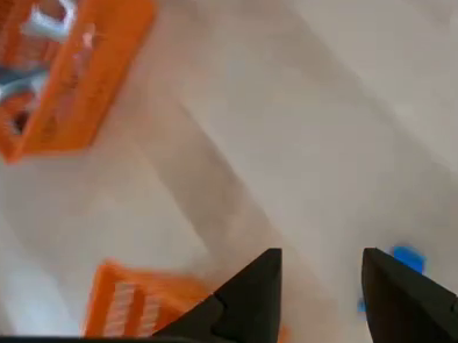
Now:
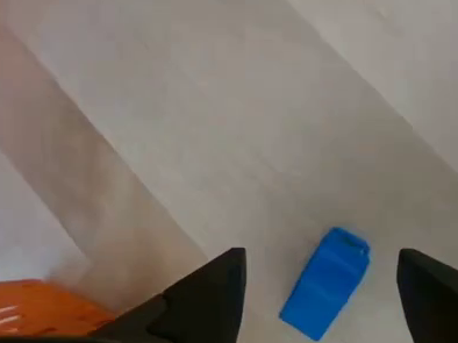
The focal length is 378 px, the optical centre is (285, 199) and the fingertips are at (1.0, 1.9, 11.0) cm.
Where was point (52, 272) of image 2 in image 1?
[185, 268]
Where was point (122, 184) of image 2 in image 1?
[245, 208]
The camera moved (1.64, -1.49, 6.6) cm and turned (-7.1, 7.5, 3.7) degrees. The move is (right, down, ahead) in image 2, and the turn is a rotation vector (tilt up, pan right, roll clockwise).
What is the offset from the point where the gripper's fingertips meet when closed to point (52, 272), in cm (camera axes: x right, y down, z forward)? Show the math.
Match in image 1: (185, 268)
Lens distortion: small
Without the rotation = (185, 268) rotated by (7.1, -7.5, -3.7) degrees = (135, 230)
Shift in x = 135 - 52 = 83 px
Pixels from centre = 135 - 285 = -150 px
Depth = (focal length * move right - pixels from centre * move ahead) / shift = (378 * 1.64 - (-150) * 6.6) / 83 = (619.92 - (-990)) / 83 = 1609.92 / 83 = 19.4 cm
Right of the camera: about -12.1 cm
Down from the camera: about 3.8 cm
Offset = (right, down, depth) - fingertips = (-12.1, 3.8, 19.4) - (1.0, 1.9, 11.0) = (-13.1, 1.9, 8.4) cm
Between the fingers? no
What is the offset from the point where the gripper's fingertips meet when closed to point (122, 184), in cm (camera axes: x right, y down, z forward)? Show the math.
Match in image 1: (245, 208)
Lens distortion: small
Without the rotation = (245, 208) rotated by (7.1, -7.5, -3.7) degrees = (193, 165)
Shift in x = 193 - 122 = 71 px
Pixels from centre = 193 - 285 = -92 px
Depth = (focal length * move right - pixels from centre * move ahead) / shift = (378 * 1.64 - (-92) * 6.6) / 71 = (619.92 - (-607.2)) / 71 = 1227.12 / 71 = 17.3 cm
Right of the camera = (x - centre x) * depth / focal length = (122 - 285) * 17.3 / 378 = -7.5 cm
Down from the camera = (y - centre y) * depth / focal length = (184 - 199) * 17.3 / 378 = -0.7 cm
Offset = (right, down, depth) - fingertips = (-7.5, -0.7, 17.3) - (1.0, 1.9, 11.0) = (-8.5, -2.6, 6.3) cm
Between the fingers? no
